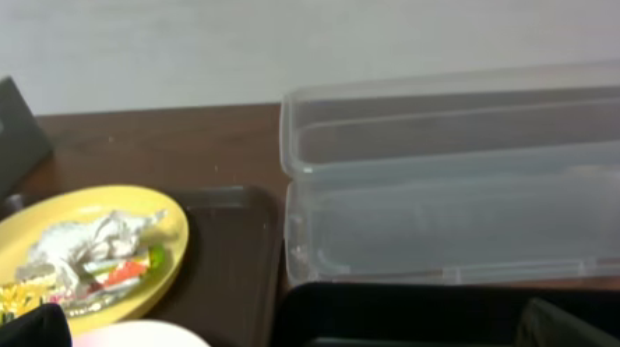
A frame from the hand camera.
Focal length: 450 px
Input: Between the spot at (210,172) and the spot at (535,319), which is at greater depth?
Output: the spot at (210,172)
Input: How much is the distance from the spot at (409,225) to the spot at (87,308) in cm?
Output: approximately 22.7 cm
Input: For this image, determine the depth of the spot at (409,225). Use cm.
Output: approximately 30.5 cm
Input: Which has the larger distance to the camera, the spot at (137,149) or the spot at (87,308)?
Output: the spot at (137,149)
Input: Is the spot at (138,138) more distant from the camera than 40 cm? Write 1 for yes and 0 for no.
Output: 1
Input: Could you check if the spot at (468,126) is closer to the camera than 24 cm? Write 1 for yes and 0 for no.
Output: 0
